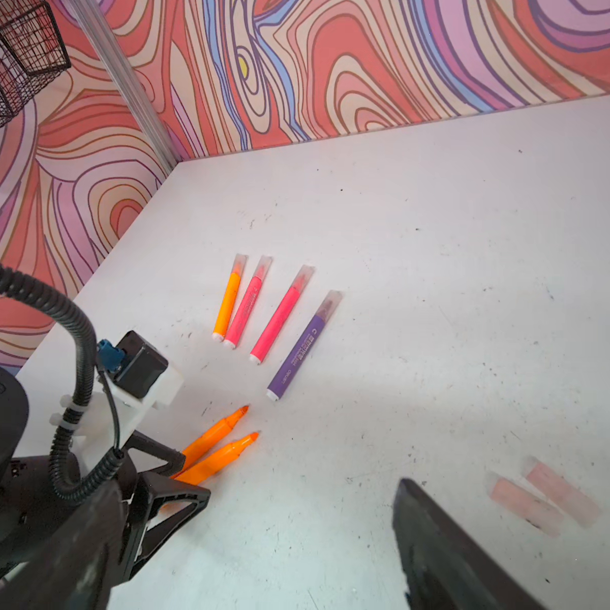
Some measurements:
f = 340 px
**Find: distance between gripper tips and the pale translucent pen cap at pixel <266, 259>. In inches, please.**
15.9

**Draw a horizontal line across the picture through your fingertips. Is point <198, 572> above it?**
no

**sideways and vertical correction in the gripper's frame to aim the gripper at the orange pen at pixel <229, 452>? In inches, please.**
left by 1.1, down by 7.1

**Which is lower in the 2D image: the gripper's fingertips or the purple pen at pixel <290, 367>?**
the gripper's fingertips

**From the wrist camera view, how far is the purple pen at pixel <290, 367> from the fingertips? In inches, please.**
10.6

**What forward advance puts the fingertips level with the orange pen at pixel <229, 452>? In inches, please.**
6.9

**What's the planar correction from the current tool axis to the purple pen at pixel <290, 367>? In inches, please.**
right by 1.4, down by 5.1

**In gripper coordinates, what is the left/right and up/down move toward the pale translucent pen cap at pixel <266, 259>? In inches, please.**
right by 0.5, down by 2.9

